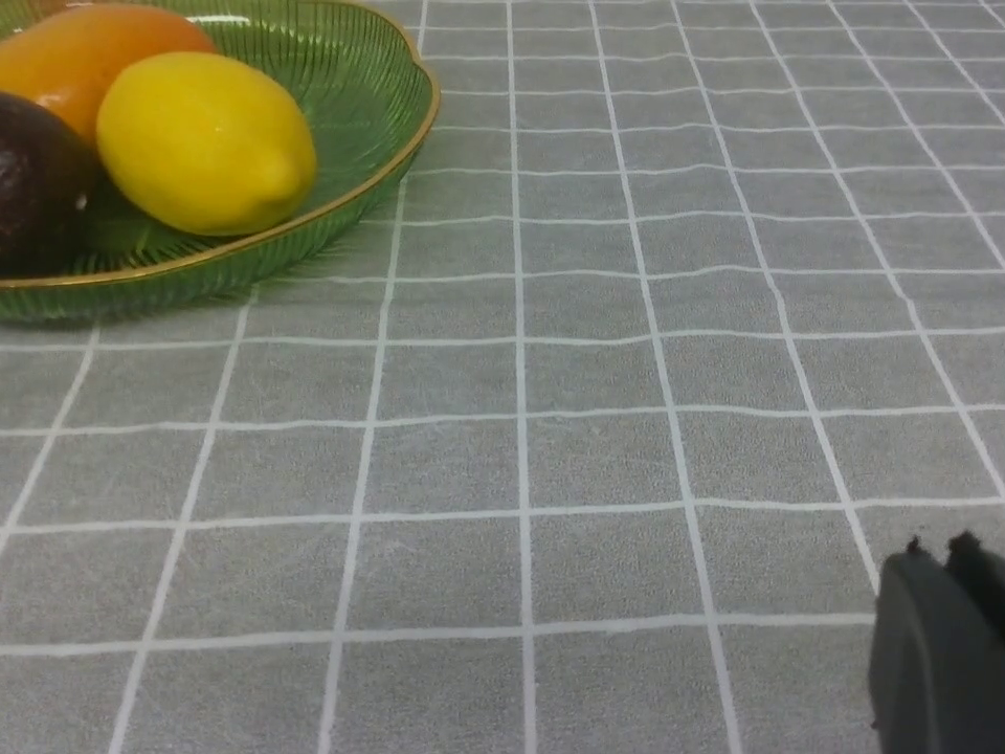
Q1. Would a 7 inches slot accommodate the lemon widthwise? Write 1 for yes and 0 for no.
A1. 1

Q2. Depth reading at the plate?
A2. Around 17.3 inches.

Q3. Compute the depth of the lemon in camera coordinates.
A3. Around 12.9 inches.

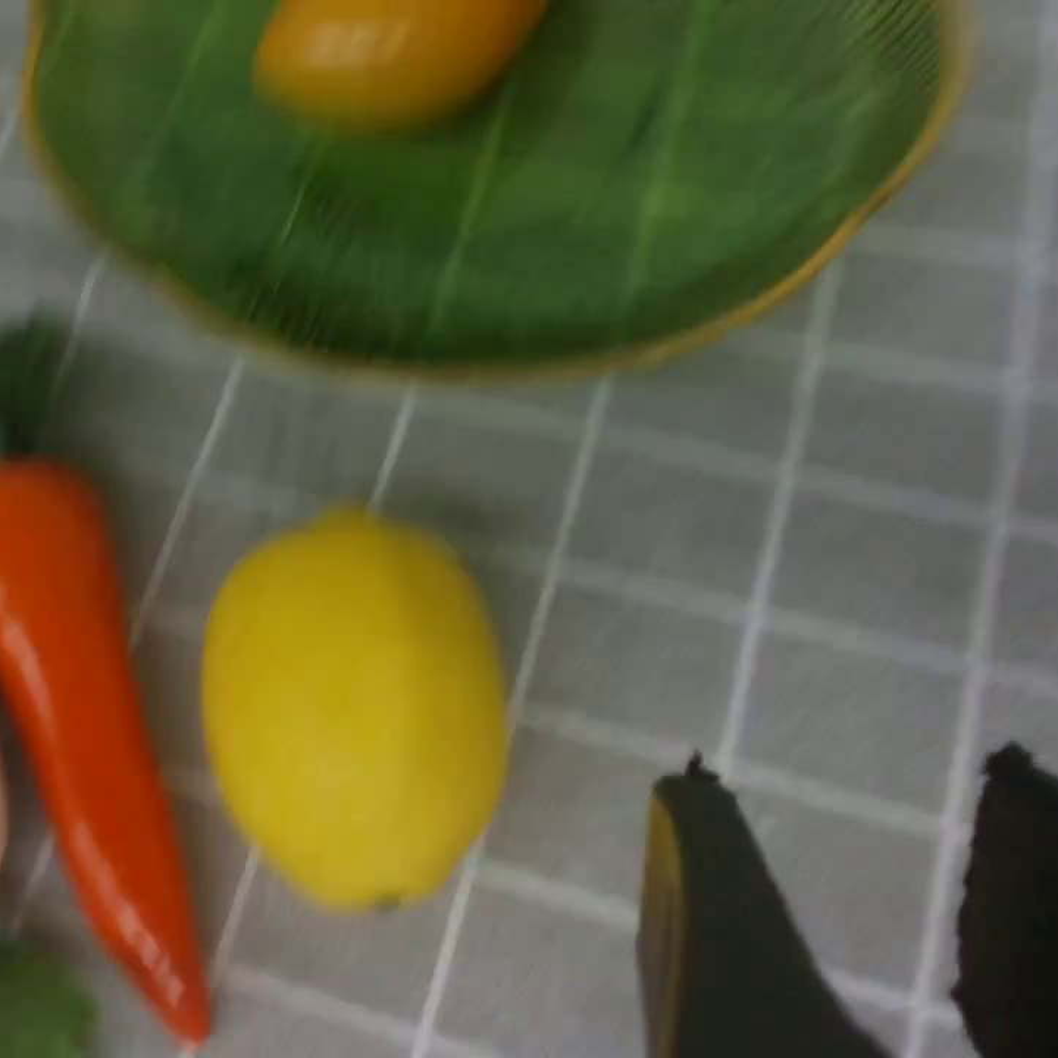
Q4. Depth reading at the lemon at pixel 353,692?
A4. Around 10.4 inches.

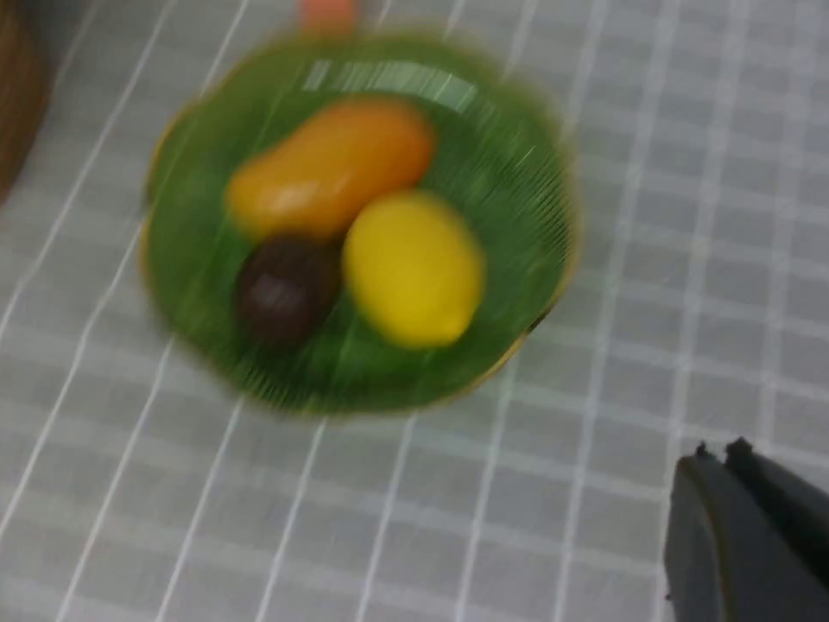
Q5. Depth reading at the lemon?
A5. Around 15.9 inches.

